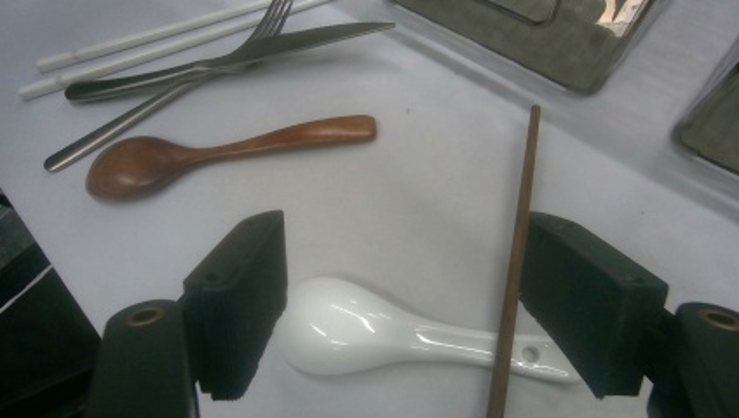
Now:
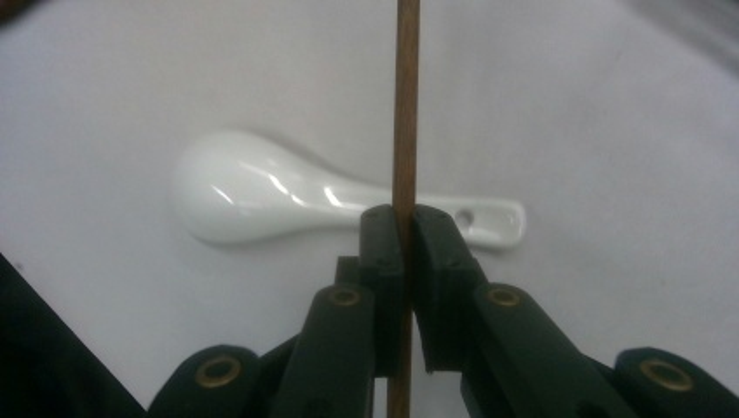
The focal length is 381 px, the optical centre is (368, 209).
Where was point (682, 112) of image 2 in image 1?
[707, 259]
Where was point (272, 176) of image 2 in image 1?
[364, 316]
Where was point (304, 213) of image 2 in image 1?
[394, 347]
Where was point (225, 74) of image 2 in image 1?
[321, 228]
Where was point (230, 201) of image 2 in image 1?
[327, 336]
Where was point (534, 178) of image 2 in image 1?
hidden
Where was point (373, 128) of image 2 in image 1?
[444, 273]
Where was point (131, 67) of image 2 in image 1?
hidden
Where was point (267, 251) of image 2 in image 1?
[357, 382]
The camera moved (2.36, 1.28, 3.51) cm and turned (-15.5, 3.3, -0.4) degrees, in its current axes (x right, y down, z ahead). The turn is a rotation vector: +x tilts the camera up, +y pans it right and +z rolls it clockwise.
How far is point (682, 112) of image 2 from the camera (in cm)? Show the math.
Same point in image 1: (707, 259)
Lens distortion: small
Without the rotation = (707, 259) rotated by (15.5, -3.3, 0.4) degrees = (670, 158)
Parallax in y = 158 - 112 = 46 px
Pixels from centre = 158 - 209 = -51 px
Depth = (focal length × move down - pixels from centre × move ahead) / parallax = (381 × 1.28 - (-51) × 3.51) / 46 = (487.68 - (-179.01)) / 46 = 666.69 / 46 = 14.5 cm
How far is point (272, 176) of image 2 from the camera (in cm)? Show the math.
Same point in image 1: (364, 316)
Lens distortion: small
Without the rotation = (364, 316) rotated by (15.5, -3.3, 0.4) degrees = (342, 210)
Parallax in x = 342 - 272 = 70 px
Pixels from centre = 342 - 368 = -26 px
Depth = (focal length × move right - pixels from centre × move ahead) / parallax = (381 × 2.36 - (-26) × 3.51) / 70 = (899.16 - (-91.26)) / 70 = 990.42 / 70 = 14.1 cm
